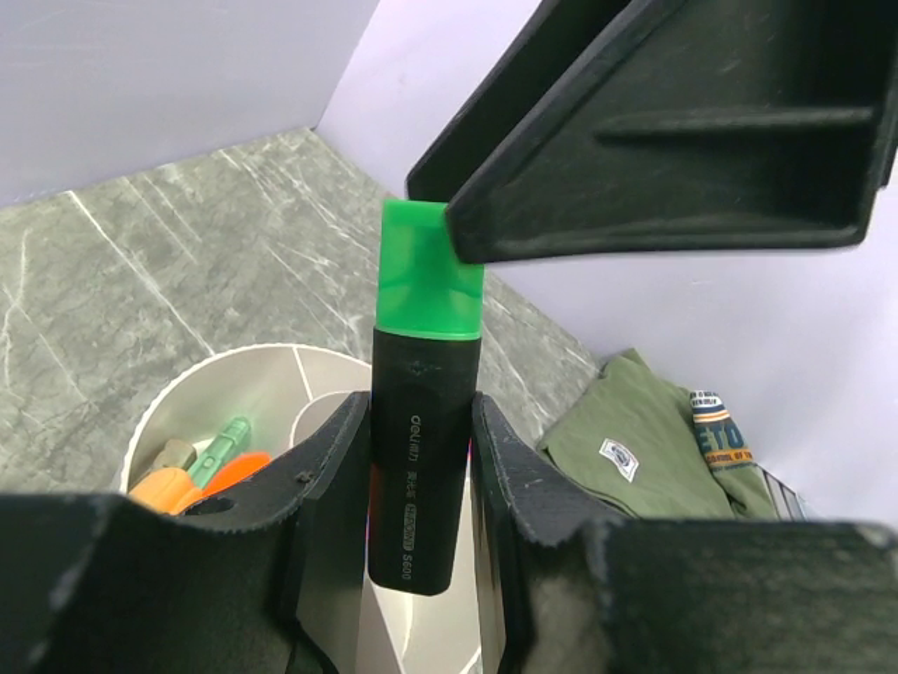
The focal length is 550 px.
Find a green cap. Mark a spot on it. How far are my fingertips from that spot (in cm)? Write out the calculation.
Where the fingertips would meet: at (425, 406), depth: about 14.9 cm
Green cap: at (431, 274), depth: about 12.5 cm
Ahead = object depth - fingertip depth = 12.5 - 14.9 = -2.4 cm
Right of the fingertips: about 0.2 cm
Down from the fingertips: about -3.3 cm
Total distance = sqrt(ahead^2 + right^2 + down^2) = sqrt((-2.4)^2 + 0.2^2 + (-3.3)^2) = 4.1 cm
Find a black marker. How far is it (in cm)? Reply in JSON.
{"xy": [418, 478], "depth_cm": 13.3}
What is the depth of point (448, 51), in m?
0.589
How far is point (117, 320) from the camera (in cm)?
31.3
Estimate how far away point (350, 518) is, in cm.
10.4
